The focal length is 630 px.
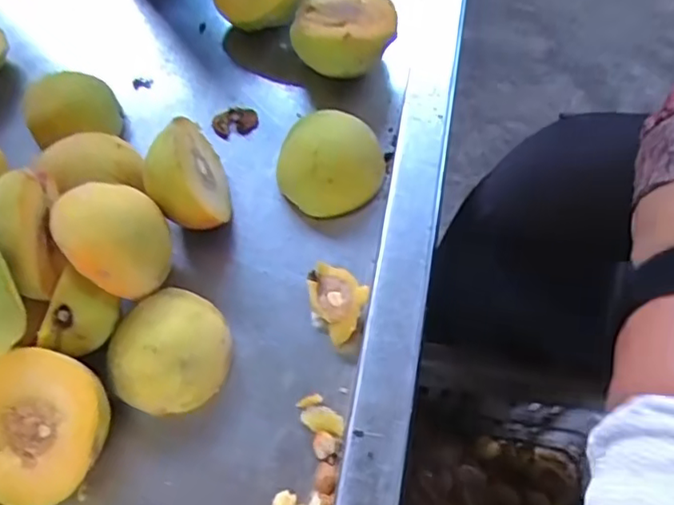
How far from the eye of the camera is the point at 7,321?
0.890ft

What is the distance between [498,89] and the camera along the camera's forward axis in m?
0.97

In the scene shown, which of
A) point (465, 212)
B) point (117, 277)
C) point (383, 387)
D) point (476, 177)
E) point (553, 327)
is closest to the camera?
point (383, 387)

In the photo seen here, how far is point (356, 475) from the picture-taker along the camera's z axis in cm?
25.8

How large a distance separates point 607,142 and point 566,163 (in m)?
0.02

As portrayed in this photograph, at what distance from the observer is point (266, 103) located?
406 mm

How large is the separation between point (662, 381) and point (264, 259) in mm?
233

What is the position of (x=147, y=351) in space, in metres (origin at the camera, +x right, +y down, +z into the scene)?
(-0.092, 0.048, 0.304)

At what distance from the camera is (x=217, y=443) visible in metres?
0.32

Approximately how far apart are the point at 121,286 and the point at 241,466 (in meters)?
0.11

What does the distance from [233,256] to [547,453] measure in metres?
0.45

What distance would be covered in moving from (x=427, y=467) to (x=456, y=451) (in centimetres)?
4.2

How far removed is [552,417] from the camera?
541 mm

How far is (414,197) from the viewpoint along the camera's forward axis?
315 millimetres

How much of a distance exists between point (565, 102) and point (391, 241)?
779 mm

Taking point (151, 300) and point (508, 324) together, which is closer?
point (151, 300)

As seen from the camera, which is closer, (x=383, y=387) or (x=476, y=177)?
(x=383, y=387)

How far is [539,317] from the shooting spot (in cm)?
42.6

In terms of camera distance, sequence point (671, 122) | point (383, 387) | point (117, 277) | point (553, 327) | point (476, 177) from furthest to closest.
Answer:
point (476, 177)
point (553, 327)
point (117, 277)
point (383, 387)
point (671, 122)

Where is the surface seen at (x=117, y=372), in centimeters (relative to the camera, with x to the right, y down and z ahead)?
(-10.8, 5.9, 30.8)

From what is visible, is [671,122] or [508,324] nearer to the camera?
[671,122]

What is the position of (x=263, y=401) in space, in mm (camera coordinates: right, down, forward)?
(-39, 78, 328)

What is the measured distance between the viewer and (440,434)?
0.63 meters
